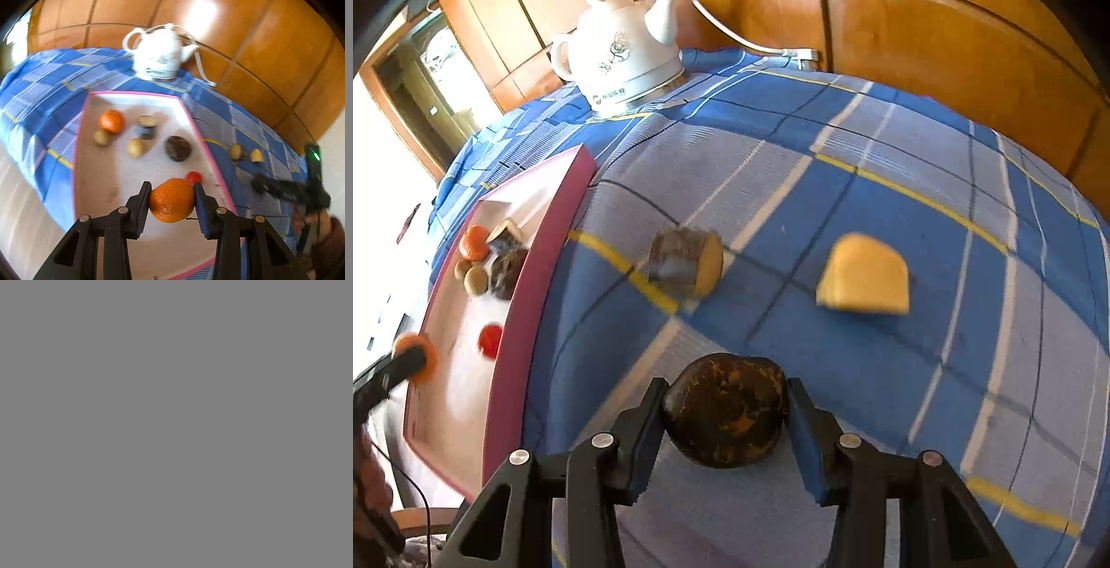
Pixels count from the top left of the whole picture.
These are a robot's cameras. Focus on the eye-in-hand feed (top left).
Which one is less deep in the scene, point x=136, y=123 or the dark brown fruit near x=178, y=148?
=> The dark brown fruit near x=178, y=148
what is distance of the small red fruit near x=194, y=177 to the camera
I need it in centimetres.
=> 17.6cm
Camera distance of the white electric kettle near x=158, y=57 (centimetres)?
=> 30.7cm
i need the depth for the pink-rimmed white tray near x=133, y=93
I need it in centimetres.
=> 24.3cm
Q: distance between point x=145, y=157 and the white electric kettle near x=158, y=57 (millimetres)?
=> 296mm
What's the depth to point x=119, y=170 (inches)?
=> 6.6in
